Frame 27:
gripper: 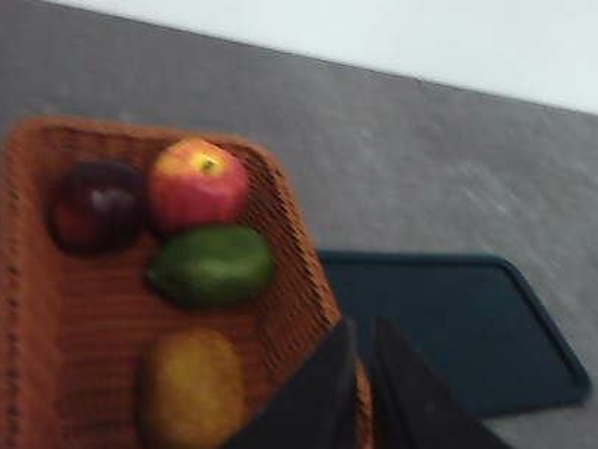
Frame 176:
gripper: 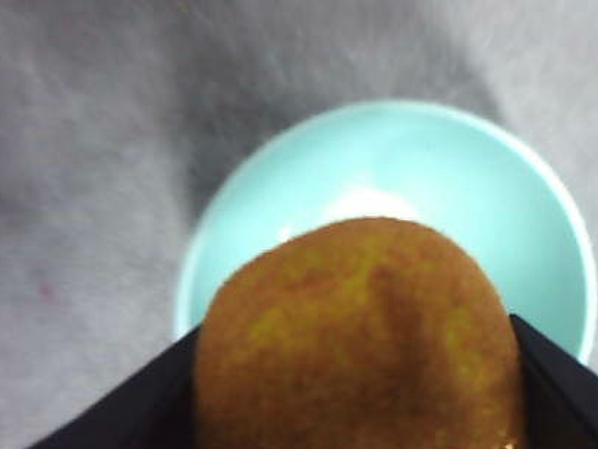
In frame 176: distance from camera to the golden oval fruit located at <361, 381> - 0.090 metres.
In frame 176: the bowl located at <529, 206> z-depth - 0.207 metres.
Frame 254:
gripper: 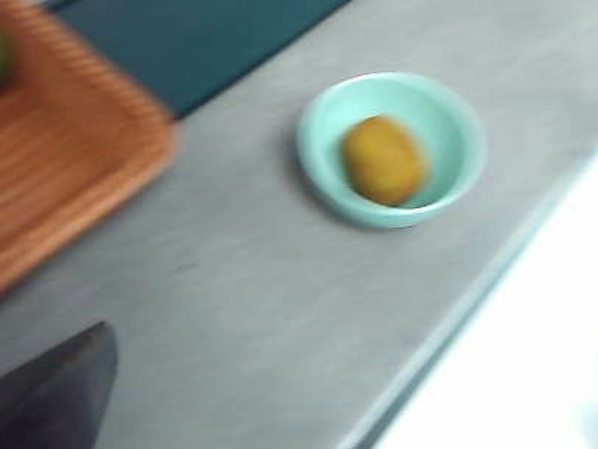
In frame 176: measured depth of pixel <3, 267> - 0.235 metres.
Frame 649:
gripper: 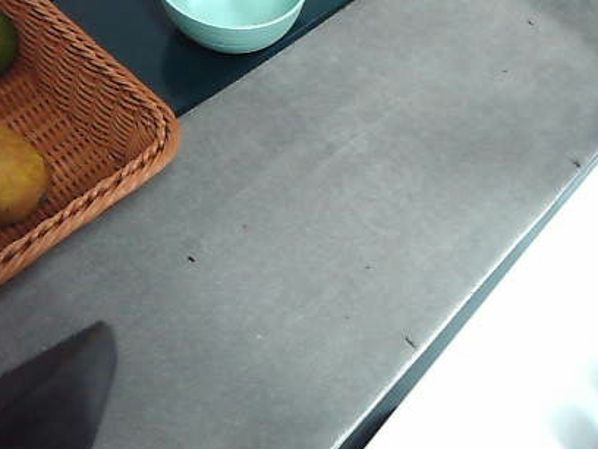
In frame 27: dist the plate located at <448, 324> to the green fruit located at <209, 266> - 0.225 metres.
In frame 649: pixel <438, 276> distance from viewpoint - 0.470 metres.
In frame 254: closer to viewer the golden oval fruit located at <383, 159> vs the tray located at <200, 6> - The golden oval fruit.
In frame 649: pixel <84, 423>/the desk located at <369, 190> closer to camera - Pixel <84, 423>.
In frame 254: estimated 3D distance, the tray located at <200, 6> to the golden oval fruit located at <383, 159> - 0.234 metres.
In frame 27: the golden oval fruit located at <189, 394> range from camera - 0.368 metres.
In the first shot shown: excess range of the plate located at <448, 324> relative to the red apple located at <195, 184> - 0.091 metres.
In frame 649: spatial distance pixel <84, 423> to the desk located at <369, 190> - 0.398 metres.
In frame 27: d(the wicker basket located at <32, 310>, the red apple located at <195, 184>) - 0.133 metres.
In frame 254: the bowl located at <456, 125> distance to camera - 0.481 metres.
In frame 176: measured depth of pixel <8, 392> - 0.242 metres.
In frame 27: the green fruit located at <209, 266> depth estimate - 0.439 metres.
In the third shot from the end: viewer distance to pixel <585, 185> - 0.247 metres.
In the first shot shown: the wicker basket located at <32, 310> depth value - 0.381 metres.
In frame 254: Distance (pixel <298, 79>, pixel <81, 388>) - 0.452 metres.
